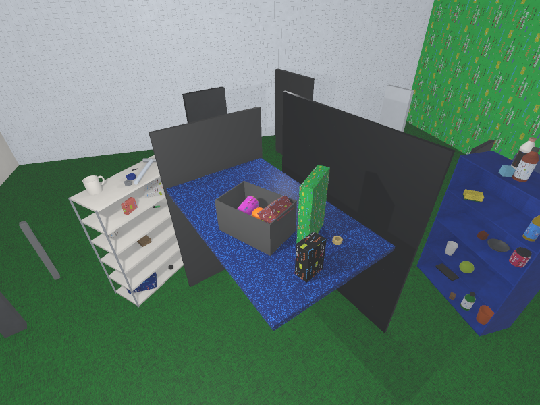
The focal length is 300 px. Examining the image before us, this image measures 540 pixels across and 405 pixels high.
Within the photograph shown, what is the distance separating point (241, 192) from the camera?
1442 millimetres

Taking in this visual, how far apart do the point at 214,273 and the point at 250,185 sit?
1.12 m

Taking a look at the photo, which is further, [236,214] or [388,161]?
[388,161]

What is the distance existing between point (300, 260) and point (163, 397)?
1190 mm

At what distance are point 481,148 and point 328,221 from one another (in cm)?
167.1

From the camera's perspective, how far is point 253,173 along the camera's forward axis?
6.011 ft

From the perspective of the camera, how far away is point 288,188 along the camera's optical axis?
168.2 centimetres

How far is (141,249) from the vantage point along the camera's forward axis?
80.13 inches

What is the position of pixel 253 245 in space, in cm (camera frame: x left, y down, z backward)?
(7.2, 18.7, -129.2)

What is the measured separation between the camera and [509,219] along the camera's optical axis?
5.428ft

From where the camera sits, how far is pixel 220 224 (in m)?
1.37

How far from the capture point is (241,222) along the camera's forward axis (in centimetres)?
126.0

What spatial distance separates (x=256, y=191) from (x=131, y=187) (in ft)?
2.76

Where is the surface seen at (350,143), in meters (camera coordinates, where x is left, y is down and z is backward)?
(-0.425, -0.311, -1.561)

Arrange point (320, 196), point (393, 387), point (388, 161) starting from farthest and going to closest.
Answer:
1. point (393, 387)
2. point (388, 161)
3. point (320, 196)

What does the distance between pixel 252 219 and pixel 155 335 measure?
1.23m

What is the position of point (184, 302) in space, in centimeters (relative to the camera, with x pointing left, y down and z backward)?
(60.2, 70.2, -208.9)

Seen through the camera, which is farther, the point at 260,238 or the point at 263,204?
the point at 263,204

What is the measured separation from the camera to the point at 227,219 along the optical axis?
1318 millimetres

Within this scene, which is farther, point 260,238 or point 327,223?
point 327,223

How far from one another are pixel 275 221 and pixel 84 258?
204.2cm

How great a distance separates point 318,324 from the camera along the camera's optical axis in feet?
6.35

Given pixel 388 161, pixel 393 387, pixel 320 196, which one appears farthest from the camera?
pixel 393 387
